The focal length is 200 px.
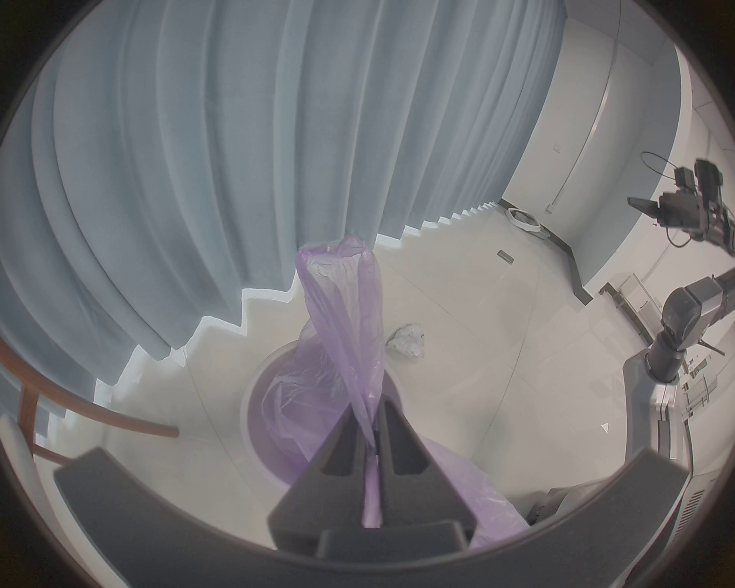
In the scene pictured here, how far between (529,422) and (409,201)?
94.7cm

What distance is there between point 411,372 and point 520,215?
7.437 ft

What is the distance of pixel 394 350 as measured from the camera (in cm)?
58.2

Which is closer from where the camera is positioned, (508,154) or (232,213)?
(232,213)

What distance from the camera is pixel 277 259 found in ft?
1.707

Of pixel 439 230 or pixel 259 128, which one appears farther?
pixel 439 230

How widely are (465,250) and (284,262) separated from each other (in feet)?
3.188

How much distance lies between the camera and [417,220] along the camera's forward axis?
1.018 meters

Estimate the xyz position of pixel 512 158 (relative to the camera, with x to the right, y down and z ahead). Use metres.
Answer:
(1.397, -1.307, 1.388)

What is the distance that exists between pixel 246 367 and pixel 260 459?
0.340 m

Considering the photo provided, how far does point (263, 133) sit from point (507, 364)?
957mm

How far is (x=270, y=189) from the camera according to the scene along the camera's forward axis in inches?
14.73

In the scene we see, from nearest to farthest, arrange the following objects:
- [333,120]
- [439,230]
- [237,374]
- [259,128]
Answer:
[259,128]
[333,120]
[237,374]
[439,230]

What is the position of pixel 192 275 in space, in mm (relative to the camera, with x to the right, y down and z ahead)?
(-409, -45, 370)

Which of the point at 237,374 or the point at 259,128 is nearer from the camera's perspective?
the point at 259,128

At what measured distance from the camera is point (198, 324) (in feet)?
1.548

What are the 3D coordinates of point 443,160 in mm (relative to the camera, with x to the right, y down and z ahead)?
(354, -620, 771)

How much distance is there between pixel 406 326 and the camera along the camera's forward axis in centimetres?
60.2

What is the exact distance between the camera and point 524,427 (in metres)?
0.449

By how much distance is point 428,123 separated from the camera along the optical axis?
0.554 m

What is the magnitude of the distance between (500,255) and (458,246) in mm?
342

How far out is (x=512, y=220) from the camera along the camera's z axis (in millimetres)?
1697

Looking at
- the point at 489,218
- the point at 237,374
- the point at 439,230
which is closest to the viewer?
the point at 237,374
